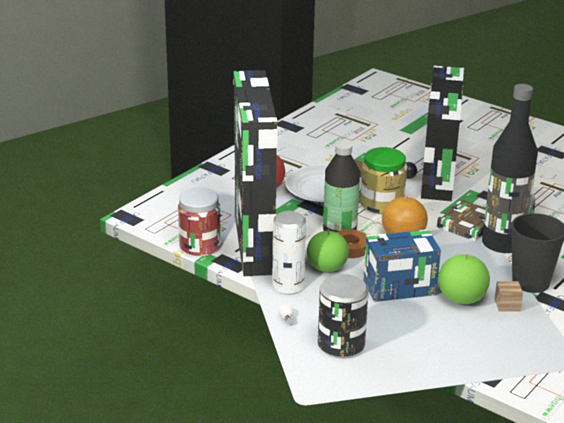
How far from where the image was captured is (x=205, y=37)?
3.630 m

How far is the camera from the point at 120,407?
295.9 centimetres

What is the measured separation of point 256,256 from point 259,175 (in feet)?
0.503

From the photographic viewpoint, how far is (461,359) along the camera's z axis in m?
1.761

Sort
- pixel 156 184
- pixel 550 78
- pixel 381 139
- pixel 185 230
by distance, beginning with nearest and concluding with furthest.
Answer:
1. pixel 185 230
2. pixel 381 139
3. pixel 156 184
4. pixel 550 78

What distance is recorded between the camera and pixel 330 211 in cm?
204.5

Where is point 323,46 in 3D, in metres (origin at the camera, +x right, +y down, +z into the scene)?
(0.178, -0.711, 4.973)

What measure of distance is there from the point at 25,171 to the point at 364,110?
6.117ft

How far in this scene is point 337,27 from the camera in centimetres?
497.4

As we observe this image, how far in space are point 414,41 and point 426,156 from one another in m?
3.088

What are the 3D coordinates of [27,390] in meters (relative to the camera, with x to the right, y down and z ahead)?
(-0.664, 0.469, 3.010)

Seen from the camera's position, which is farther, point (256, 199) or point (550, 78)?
point (550, 78)

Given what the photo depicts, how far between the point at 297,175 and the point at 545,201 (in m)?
0.475

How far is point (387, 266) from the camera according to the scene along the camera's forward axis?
1.860 meters

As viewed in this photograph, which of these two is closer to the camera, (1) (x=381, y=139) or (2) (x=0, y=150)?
(1) (x=381, y=139)

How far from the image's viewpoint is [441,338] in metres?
1.809

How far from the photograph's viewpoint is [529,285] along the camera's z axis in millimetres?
1912
